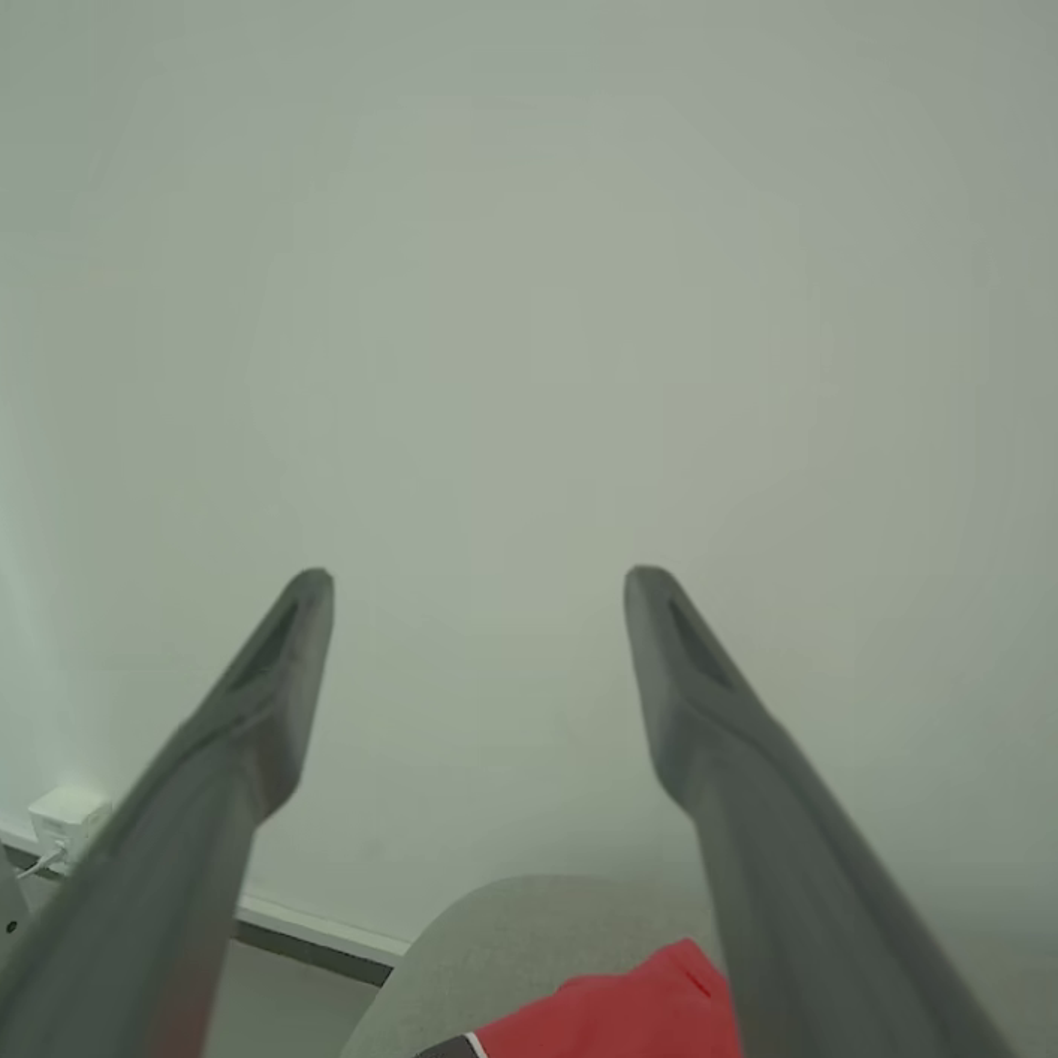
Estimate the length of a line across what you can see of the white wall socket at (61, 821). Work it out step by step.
True span ≈ 8.0 cm
Edges: (41, 852), (84, 789)
Apparent span = √((84 - 41)² + (852 - 789)²) = 76 px
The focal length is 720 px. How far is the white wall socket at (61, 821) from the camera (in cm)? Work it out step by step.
Depth = focal length × true span / apparent span = 720 × 8.0 / 76 = 75.8 cm
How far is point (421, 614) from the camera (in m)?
0.557
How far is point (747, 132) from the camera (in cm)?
39.5
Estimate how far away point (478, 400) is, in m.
0.494
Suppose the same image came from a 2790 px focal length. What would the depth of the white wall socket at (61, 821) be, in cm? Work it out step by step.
Depth = focal length × true span / apparent span = 2790 × 8.0 / 76 = 293.7 cm
